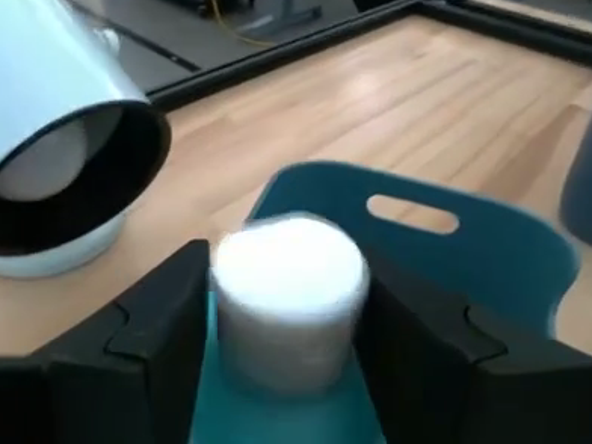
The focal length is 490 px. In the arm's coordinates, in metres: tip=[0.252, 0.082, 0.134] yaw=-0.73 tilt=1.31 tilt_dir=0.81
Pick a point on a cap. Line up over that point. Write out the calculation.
Cap: at (289, 287)
Spot straight below the gripper: (278, 266)
Error right in the image ≈ -0.001 m
Error up in the image ≈ -0.018 m
Image right, in the arm's axes = (cos(yaw), sin(yaw)) = (cos(-0.73), sin(-0.73)) = (0.745, -0.667)
Image up, in the arm's axes = (-sin(yaw), cos(yaw)) = (0.667, 0.745)
Move = error right * image right + error up * image up = -0.001 * (0.745, -0.667) + (-0.018) * (0.667, 0.745) = (-0.013, -0.013) m
New position = tip + move = (0.252, 0.082) + (-0.013, -0.013) = (0.239, 0.069) m
Length of the move = sqrt((-0.013)^2 + (-0.013)^2) = 0.018 m
Already lined up (within 0.02 m)? 0.018 < 0.02, so yes
